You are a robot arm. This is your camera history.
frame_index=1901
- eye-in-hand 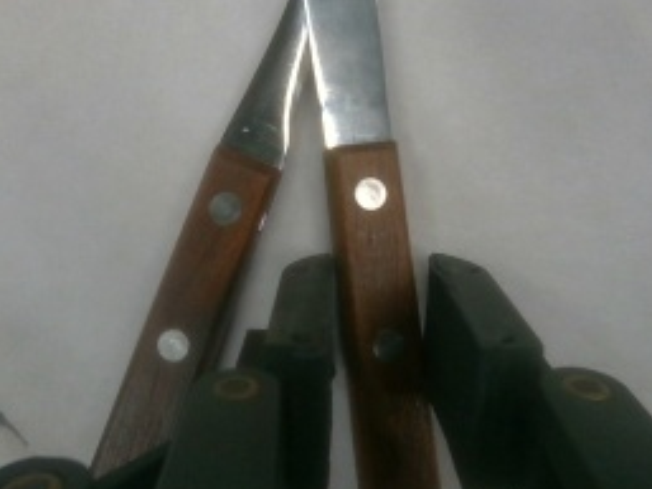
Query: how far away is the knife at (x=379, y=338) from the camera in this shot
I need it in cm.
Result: 9.0 centimeters.
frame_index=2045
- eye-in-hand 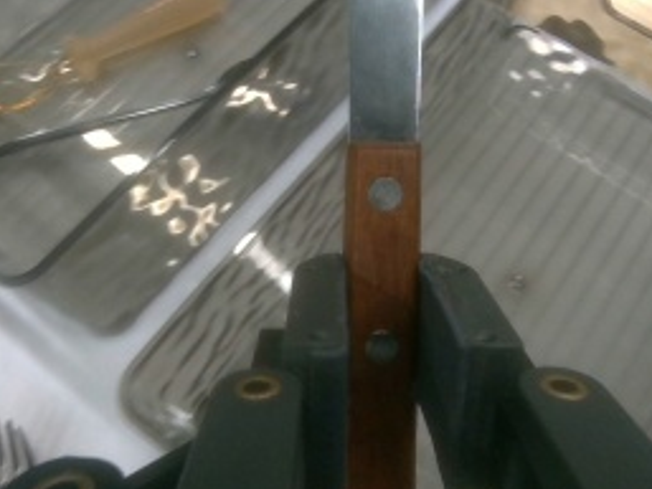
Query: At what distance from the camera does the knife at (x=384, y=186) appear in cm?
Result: 8.4 centimeters.
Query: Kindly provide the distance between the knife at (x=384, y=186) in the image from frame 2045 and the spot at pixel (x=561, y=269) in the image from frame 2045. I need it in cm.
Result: 18.3 centimeters.
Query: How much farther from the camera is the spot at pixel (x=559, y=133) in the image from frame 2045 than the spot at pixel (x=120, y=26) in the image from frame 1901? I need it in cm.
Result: 15.3 centimeters.
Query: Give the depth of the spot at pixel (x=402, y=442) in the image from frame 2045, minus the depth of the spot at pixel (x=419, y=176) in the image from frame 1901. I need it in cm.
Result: -2.7 centimeters.
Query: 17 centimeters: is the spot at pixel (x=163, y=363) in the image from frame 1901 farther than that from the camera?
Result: Nope.
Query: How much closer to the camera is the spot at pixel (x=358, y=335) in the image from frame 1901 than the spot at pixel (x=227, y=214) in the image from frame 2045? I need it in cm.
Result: 14.7 centimeters.
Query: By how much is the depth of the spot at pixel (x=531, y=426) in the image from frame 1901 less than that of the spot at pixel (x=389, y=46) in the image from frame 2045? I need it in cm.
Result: 2.3 centimeters.
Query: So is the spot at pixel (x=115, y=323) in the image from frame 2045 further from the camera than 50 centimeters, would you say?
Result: Nope.
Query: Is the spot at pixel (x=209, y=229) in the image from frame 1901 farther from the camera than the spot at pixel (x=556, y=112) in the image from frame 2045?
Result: Nope.
